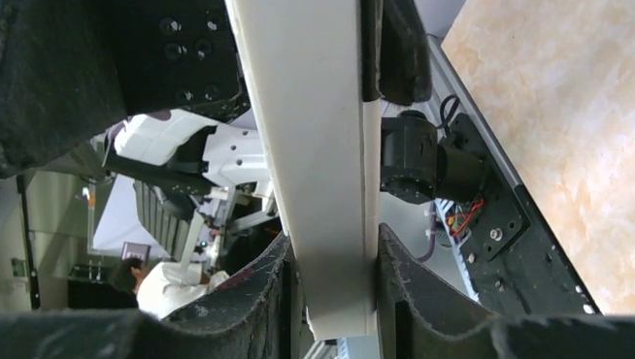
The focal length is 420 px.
Say the depth of point <65, 69>. Give it in cm.
9.5 centimetres
Camera-to-point <514, 175> range in cm?
44.5 centimetres
Need the farther of point <326, 315> and point <563, 189> from the camera.
Point <563, 189>
In terms of distance from the camera, does point <453, 330> exceed point <97, 202>? Answer yes or no.
No
What is the distance between the camera and point <46, 125> in cm?
8.3 centimetres
What distance separates point <326, 315> from point <514, 175> in cm?
38.2 centimetres
Let me check the distance from point <97, 202> to point <46, 125>. Give it in cm.
358.1 centimetres
